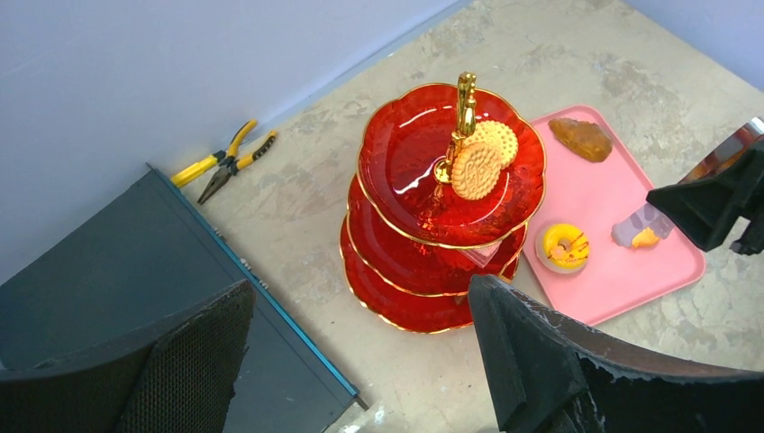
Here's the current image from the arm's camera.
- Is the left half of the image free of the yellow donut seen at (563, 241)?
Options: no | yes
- yes
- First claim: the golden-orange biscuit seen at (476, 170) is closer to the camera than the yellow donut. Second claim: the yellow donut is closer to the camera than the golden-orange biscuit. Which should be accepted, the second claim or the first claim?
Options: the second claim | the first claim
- the first claim
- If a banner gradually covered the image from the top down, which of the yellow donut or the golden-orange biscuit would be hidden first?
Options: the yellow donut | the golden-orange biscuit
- the golden-orange biscuit
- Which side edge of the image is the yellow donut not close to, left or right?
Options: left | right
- left
